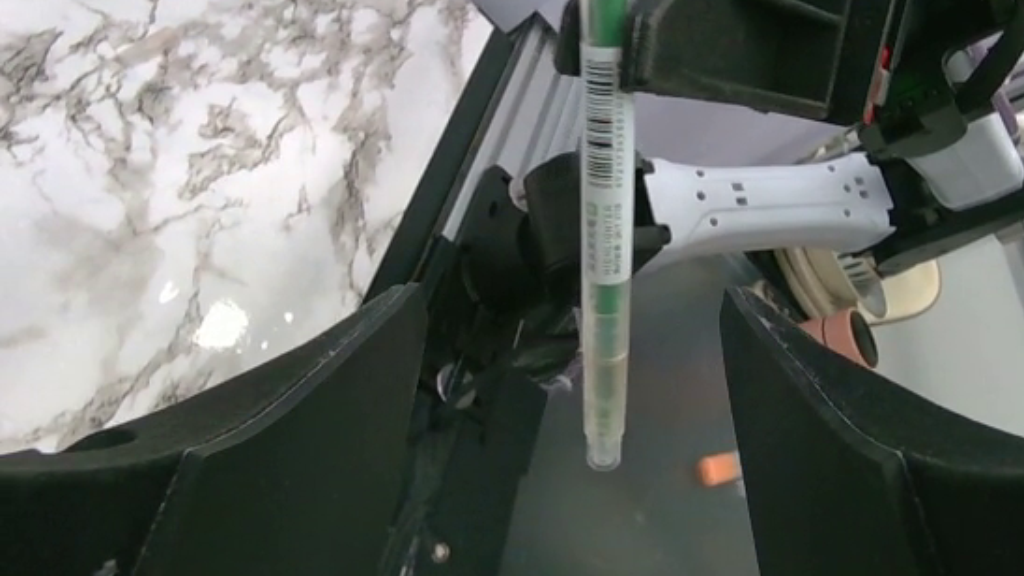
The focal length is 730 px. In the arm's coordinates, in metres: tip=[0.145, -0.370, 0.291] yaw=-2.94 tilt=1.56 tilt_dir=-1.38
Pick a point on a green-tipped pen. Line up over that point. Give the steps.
Green-tipped pen: pixel (602, 131)
Spot straight below the gripper: (571, 305)
Offset right in the image: about -0.022 m (measured in the arm's xy plane; from this camera angle, the point appears right of the landing spot)
Offset up in the image: about 0.015 m
Image right, in the arm's axes = (cos(yaw), sin(yaw)) = (cos(-2.94), sin(-2.94)) = (-0.980, -0.200)
Image up, in the arm's axes = (-sin(yaw), cos(yaw)) = (0.200, -0.980)
Move = offset right * image right + offset up * image up = -0.022 * (-0.980, -0.200) + 0.015 * (0.200, -0.980) = (0.025, -0.010) m
Target = tip + move = (0.145, -0.370) + (0.025, -0.010) = (0.170, -0.380) m
Length of the move = sqrt(0.025^2 + (-0.010)^2) = 0.027 m
Lined up already (within 0.02 m)? 0.027 >= 0.02, so no
